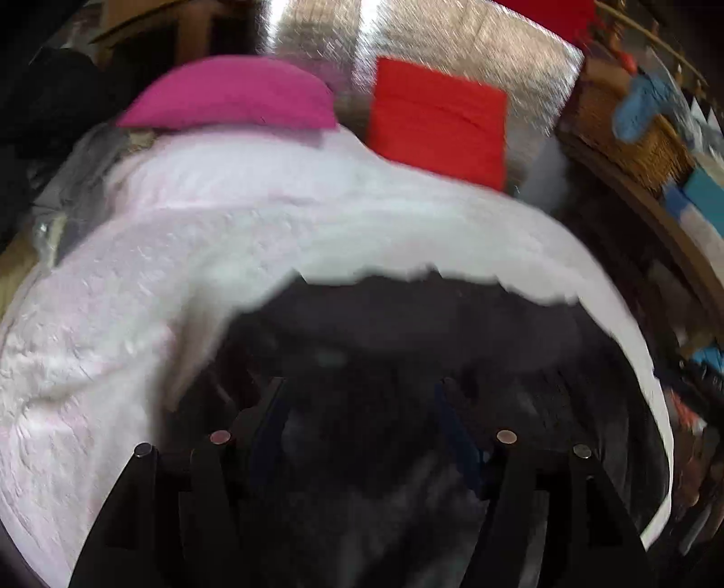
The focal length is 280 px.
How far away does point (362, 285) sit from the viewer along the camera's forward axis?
22.5 centimetres

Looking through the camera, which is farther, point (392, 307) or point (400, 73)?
point (400, 73)

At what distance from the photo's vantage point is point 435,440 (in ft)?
0.496

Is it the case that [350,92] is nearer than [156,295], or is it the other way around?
[156,295]

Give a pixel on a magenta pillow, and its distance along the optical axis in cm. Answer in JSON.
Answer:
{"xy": [235, 97], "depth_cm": 30.0}

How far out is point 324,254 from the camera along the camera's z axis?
1.039 feet

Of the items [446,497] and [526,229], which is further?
[526,229]

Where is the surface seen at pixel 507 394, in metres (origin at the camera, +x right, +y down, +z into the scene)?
(0.107, 0.061, 0.175)

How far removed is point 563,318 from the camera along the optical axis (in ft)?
0.818

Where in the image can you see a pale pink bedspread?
(113,294)

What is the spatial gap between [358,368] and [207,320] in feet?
0.494

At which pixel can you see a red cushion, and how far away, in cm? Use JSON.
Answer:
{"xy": [439, 122], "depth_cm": 57.5}

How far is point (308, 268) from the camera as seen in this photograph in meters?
0.297

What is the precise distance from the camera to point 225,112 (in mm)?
317

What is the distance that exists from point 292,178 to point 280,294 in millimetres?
252

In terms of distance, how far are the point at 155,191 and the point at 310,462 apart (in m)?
0.485

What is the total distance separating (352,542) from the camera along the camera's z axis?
0.338ft

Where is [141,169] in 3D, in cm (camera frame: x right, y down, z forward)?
(-38.9, -25.1, 32.8)

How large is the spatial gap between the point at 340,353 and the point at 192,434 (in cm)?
11.2

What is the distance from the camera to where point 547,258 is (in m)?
0.428
